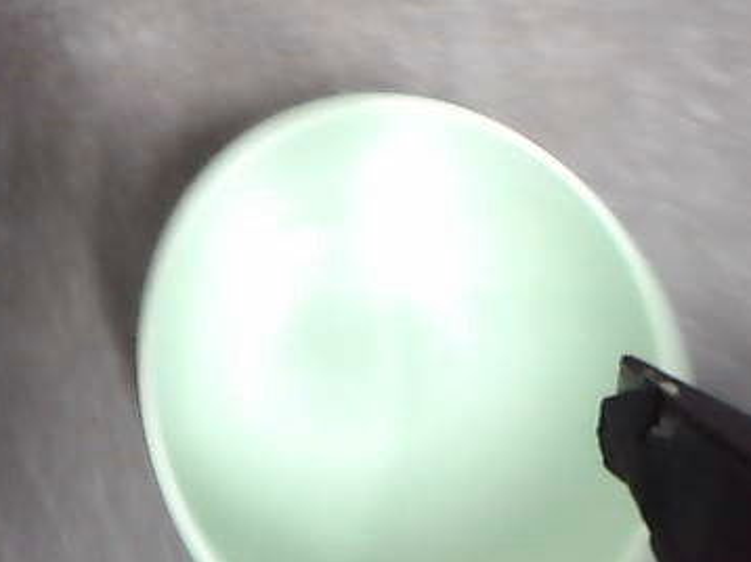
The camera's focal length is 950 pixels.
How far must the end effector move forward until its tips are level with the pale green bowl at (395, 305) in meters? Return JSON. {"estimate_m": 0.144}
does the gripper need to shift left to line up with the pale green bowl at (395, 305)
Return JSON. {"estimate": false}
